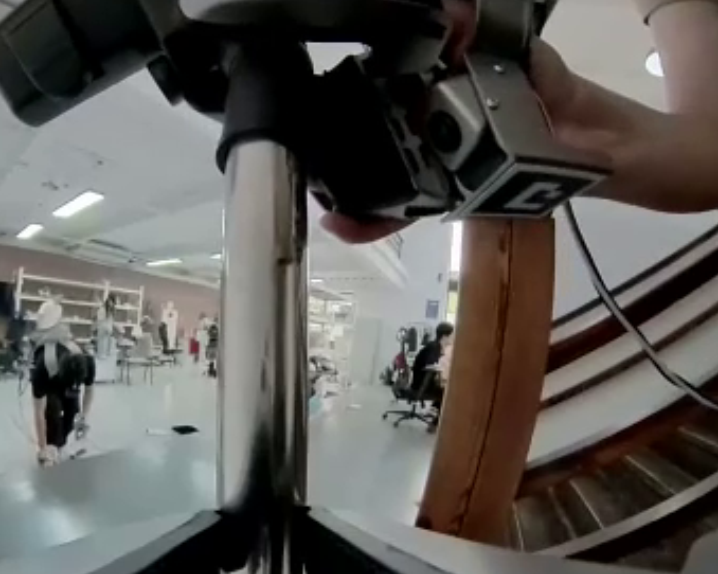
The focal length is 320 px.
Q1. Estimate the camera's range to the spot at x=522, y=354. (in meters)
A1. 0.513 meters

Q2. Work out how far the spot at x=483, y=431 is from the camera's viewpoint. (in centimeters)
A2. 50.2 centimeters

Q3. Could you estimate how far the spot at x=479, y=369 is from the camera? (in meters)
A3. 0.525 meters

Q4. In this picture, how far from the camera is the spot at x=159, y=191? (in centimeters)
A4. 348.6 centimeters

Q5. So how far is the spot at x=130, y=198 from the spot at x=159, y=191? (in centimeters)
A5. 47.8 centimeters

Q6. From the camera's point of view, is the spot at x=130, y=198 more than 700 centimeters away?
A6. no

